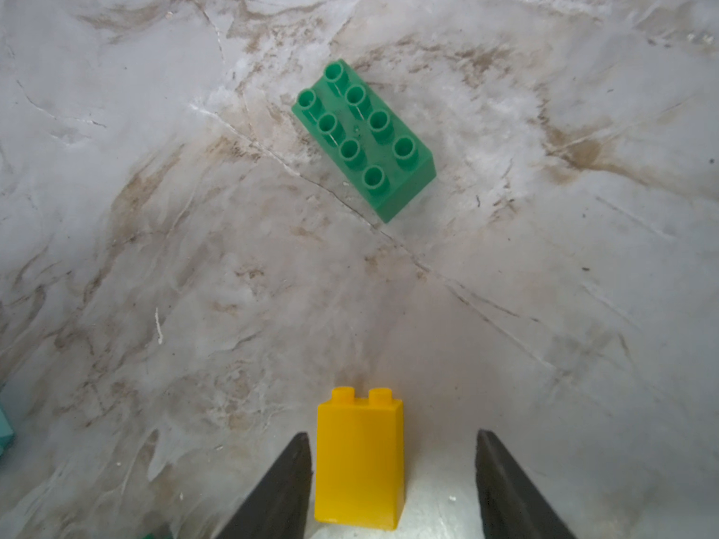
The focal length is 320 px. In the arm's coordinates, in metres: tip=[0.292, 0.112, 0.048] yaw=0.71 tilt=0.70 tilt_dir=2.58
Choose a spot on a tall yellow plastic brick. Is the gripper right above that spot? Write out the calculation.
Tall yellow plastic brick: pixel (360, 462)
Spot straight below the gripper: (418, 420)
Error right in the image ~ -0.019 m
Error up in the image ~ -0.011 m
Image right, in the arm's axes = (cos(yaw), sin(yaw)) = (cos(0.71), sin(0.71)) = (0.758, 0.652)
Image up, in the arm's axes = (-sin(yaw), cos(yaw)) = (-0.652, 0.758)
Move = error right * image right + error up * image up = -0.019 * (0.758, 0.652) + (-0.011) * (-0.652, 0.758) = (-0.007, -0.021) m
New position = tip + move = (0.292, 0.112) + (-0.007, -0.021) = (0.285, 0.091) m
Length of the move = sqrt((-0.007)**2 + (-0.021)**2) = 0.022 m
Lined up (within 0.02 m)? 0.022 >= 0.02, so no
